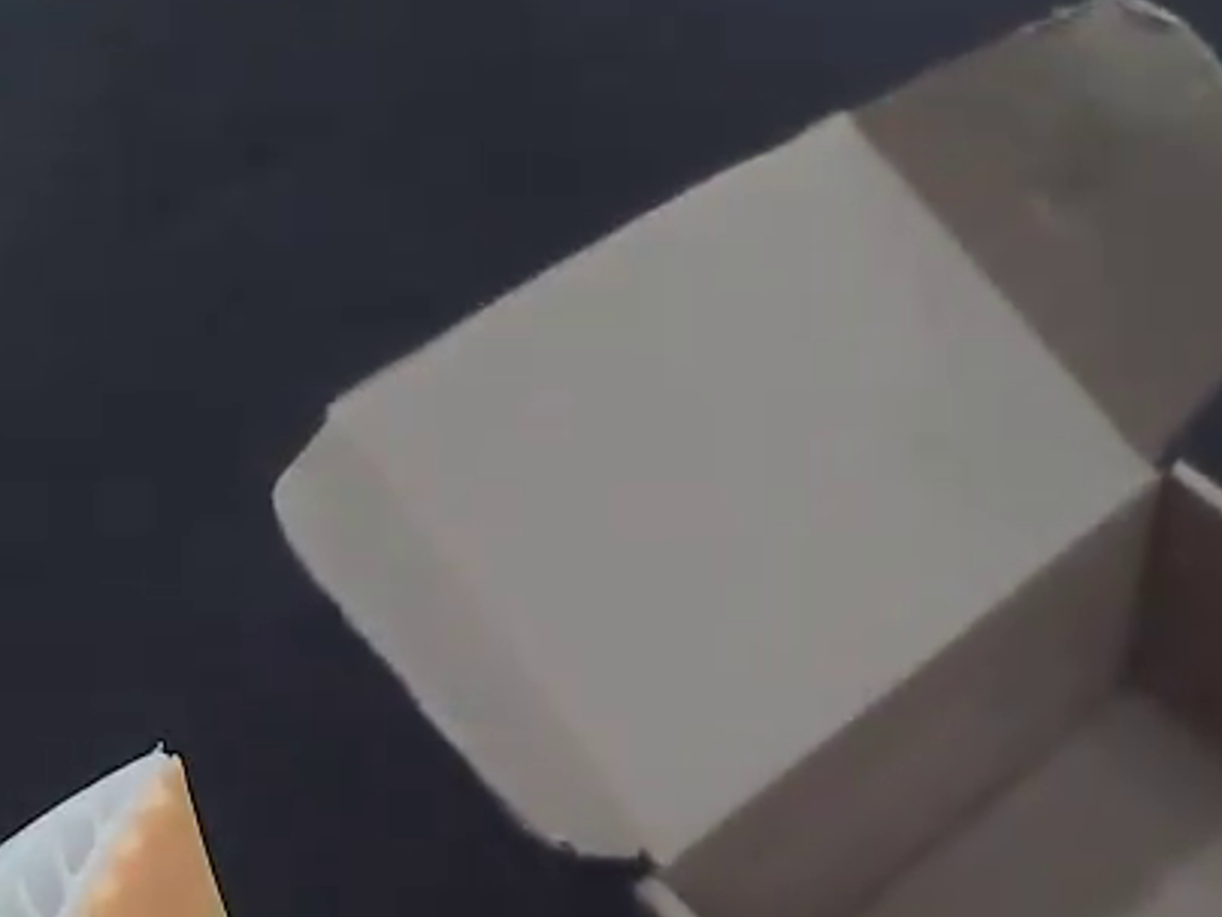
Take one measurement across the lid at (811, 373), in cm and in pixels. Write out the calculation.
Real span: about 12.4 cm
Edge pixels: (678, 201), (993, 607)
Span in the image = sqrt((993 - 678)^2 + (607 - 201)^2) = 514 px
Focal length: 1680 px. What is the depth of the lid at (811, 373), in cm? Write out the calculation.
Depth = focal length * real span / span in the image = 1680 * 12.4 / 514 = 40.5 cm
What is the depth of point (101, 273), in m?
0.62
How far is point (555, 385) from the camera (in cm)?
37.6
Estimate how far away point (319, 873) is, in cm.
44.7
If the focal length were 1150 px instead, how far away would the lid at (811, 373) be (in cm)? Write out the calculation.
Depth = focal length * real span / span in the image = 1150 * 12.4 / 514 = 27.7 cm
